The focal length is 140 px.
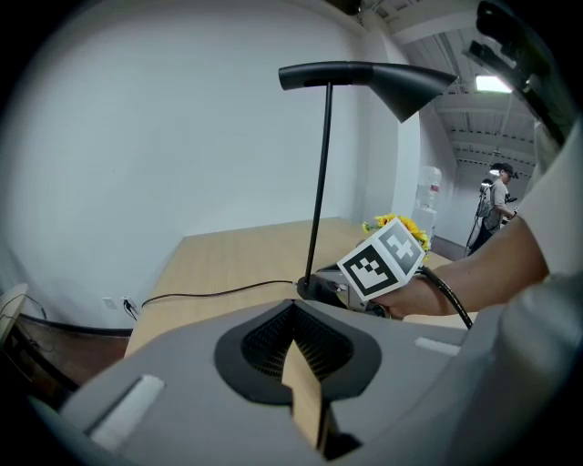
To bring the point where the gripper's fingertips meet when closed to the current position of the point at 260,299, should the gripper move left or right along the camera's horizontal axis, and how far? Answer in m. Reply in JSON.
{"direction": "left", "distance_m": 0.073}

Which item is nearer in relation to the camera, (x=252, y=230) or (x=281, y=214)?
(x=252, y=230)

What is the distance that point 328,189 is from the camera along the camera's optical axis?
34.16 inches

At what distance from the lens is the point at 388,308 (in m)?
0.168

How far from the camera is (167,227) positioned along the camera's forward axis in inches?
21.38

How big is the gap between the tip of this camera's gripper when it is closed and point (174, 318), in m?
0.283

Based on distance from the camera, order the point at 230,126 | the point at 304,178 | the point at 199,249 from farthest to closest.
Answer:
the point at 304,178
the point at 230,126
the point at 199,249

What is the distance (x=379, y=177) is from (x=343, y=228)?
571mm

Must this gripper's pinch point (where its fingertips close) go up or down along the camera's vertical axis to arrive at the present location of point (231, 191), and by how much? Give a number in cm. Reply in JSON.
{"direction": "up", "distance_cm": 25.4}

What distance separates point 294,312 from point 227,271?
1.077ft

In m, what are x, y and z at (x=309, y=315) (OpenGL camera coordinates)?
(0.012, -0.054, -0.080)

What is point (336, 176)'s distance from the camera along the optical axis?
861 millimetres

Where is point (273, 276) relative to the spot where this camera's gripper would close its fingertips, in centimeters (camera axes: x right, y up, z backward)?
(-5.5, -6.4, -24.3)

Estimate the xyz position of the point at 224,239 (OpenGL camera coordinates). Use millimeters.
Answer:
(-294, -33, -570)

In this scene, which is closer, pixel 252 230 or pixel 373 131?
pixel 252 230

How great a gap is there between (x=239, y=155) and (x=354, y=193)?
0.843m

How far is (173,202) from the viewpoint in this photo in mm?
525

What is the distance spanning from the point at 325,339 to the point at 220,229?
0.718 metres

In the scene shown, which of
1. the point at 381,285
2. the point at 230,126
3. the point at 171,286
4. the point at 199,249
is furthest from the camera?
the point at 230,126

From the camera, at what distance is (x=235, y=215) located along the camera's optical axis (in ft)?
2.218

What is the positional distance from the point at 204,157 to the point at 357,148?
3.242ft

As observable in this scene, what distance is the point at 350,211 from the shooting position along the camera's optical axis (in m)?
1.021

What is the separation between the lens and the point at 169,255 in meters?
0.583

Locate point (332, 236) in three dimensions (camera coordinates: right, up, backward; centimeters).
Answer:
(18.9, -1.8, -62.6)

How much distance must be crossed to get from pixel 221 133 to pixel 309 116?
1.613 feet

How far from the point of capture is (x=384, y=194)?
885 millimetres

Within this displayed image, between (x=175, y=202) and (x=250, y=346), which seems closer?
(x=250, y=346)
